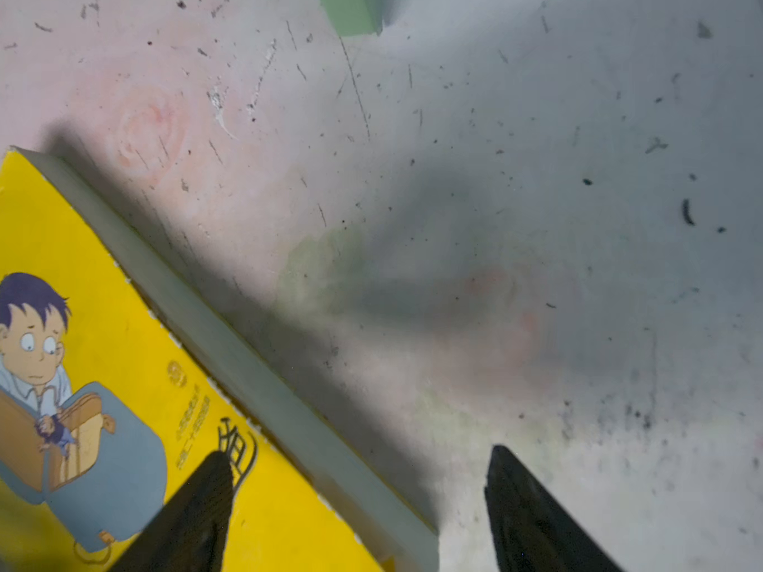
In the photo, the yellow book at (63, 415) is found to the left of the gripper.
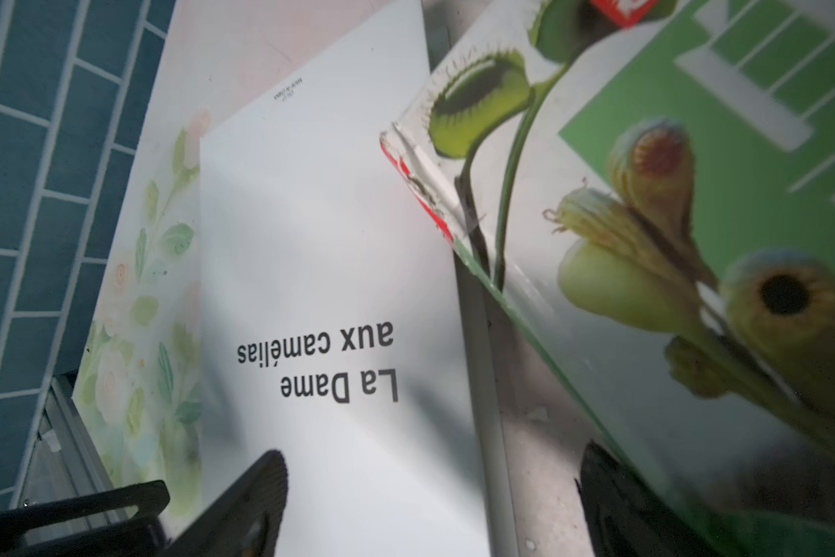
In the photo, the thin white book at (329, 277) is found to the left of the gripper.
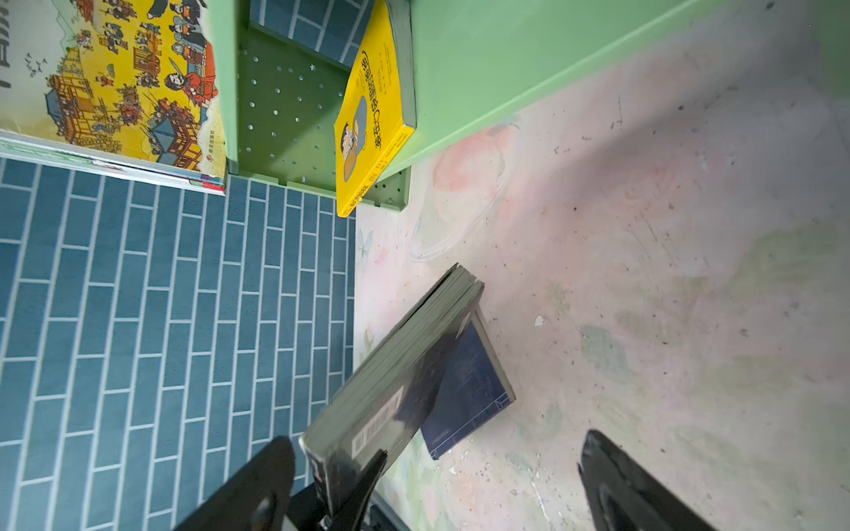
In the photo, the yellow book at (376, 120) is found to the left of the gripper.
